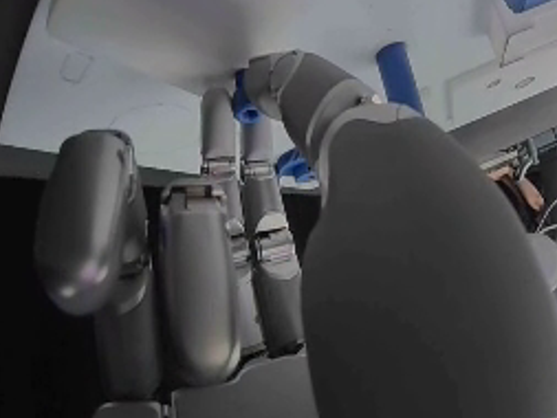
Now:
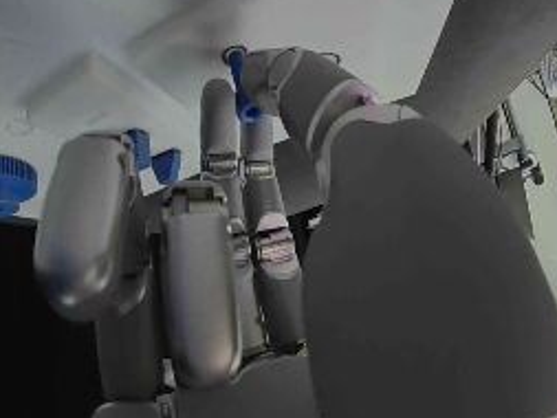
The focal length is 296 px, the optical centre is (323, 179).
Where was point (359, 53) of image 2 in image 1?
[541, 72]
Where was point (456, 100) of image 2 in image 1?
out of view
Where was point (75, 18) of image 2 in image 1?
[438, 70]
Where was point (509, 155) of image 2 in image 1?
out of view
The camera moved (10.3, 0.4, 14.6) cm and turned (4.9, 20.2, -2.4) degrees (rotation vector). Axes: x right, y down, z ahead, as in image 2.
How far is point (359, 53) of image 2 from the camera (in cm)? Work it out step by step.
In image 1: (541, 72)
Lens distortion: too large to triangulate
Depth ≈ 16.9 cm
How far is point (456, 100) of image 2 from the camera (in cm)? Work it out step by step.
In image 1: out of view, so can't triangulate
Depth ≈ 32.9 cm
